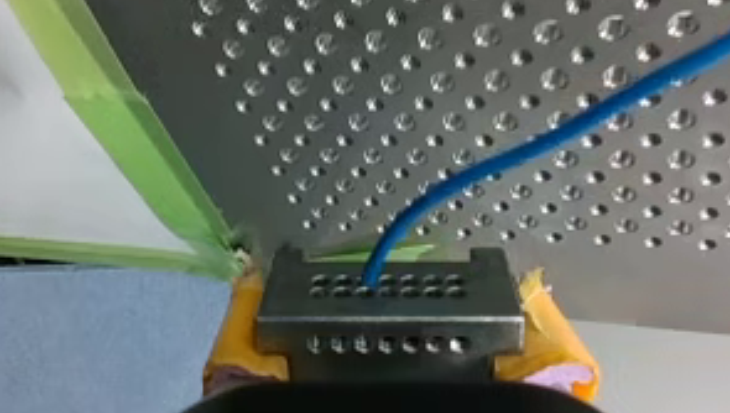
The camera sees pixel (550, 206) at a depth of 31.7 centimetres.
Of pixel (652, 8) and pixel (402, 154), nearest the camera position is pixel (652, 8).
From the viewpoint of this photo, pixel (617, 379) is 41.7 centimetres away.
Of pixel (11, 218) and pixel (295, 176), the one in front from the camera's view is pixel (295, 176).
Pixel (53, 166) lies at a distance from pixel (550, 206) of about 26.1 centimetres.
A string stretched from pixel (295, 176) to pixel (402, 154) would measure 5.9 centimetres.
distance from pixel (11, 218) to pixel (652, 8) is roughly 39.9 centimetres
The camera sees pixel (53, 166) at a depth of 40.2 centimetres.
